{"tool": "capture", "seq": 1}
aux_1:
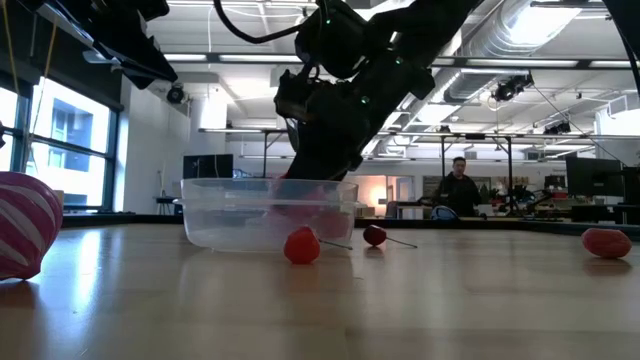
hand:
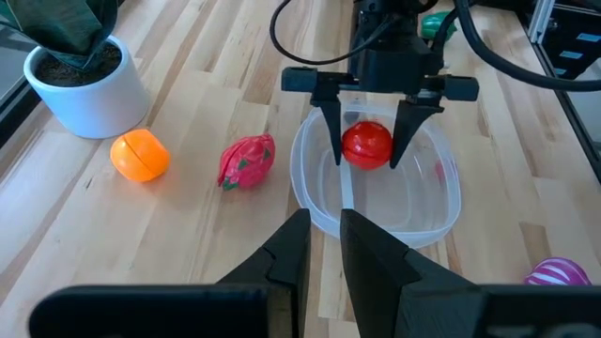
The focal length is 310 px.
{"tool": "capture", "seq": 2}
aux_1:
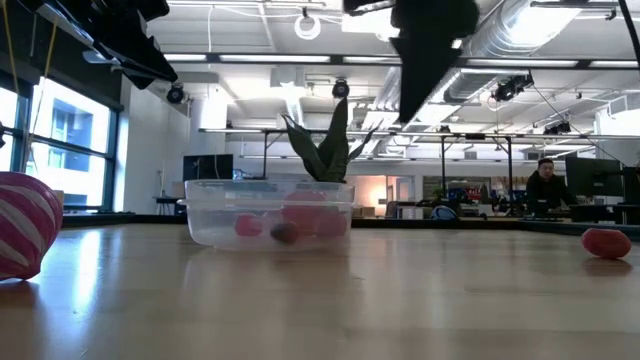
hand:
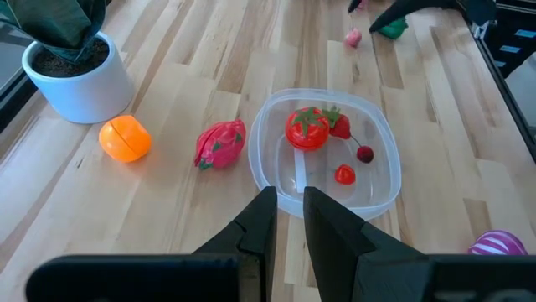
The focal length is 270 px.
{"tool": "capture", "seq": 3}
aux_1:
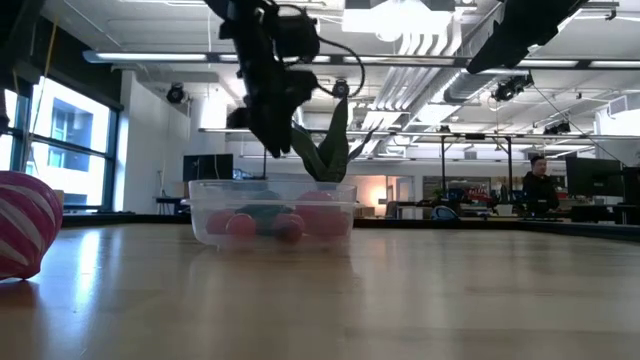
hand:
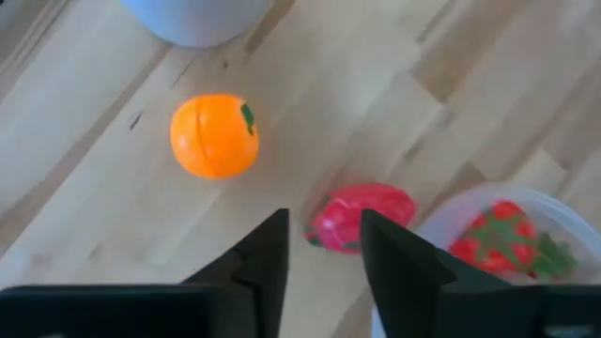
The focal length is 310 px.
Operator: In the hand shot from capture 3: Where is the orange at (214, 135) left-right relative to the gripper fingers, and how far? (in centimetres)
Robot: 6.0 left
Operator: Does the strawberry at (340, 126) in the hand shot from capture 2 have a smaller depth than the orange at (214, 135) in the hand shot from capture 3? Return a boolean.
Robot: false
